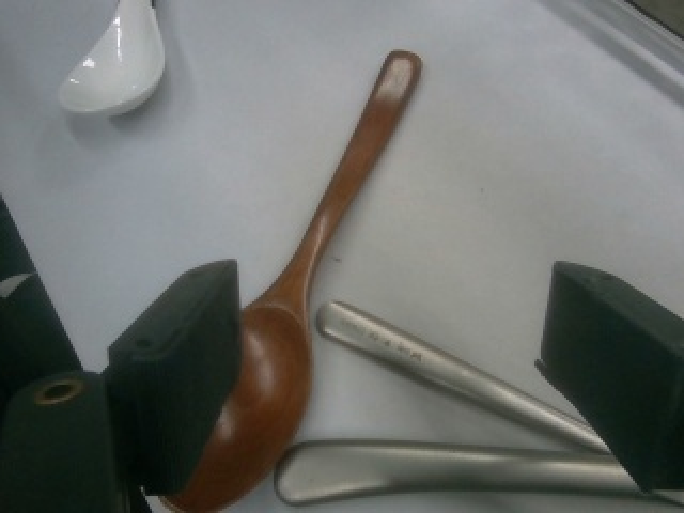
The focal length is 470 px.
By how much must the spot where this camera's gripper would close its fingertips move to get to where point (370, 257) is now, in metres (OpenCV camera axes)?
(0.000, -0.006, 0.057)

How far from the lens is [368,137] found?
18.3 centimetres

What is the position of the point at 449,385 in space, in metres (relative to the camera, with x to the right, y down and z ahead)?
(0.035, 0.042, 0.149)

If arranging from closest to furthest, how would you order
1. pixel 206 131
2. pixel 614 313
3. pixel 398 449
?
1. pixel 614 313
2. pixel 398 449
3. pixel 206 131

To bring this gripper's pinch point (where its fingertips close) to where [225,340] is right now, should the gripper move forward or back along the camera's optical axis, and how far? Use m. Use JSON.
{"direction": "back", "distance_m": 0.022}

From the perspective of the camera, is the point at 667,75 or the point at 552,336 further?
the point at 667,75

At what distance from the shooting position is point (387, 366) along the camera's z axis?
0.507ft

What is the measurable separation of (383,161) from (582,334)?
0.370 ft

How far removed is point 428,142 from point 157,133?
115 mm

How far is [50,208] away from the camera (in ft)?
0.634

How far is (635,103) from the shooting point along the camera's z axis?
0.178 metres

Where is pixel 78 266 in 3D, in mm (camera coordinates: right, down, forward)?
(-103, 4, 182)

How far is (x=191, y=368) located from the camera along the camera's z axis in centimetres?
7.5

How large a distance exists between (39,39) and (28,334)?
0.469 ft

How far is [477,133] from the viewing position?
0.182m

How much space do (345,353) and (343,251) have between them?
37 millimetres

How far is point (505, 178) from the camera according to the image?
0.569 ft

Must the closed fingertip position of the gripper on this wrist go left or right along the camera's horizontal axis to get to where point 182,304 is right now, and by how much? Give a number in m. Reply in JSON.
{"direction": "left", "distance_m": 0.038}

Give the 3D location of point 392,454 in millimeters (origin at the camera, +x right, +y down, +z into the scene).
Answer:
(15, 60, 141)

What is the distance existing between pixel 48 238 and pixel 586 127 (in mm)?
217

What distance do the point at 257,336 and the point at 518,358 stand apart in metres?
0.085

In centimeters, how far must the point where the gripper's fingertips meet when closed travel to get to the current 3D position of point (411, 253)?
5.8

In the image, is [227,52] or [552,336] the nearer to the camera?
[552,336]

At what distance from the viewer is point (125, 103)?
18.9cm

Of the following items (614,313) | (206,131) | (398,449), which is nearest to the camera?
(614,313)

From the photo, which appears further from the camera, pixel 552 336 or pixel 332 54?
pixel 332 54

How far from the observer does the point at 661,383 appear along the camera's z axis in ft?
0.222
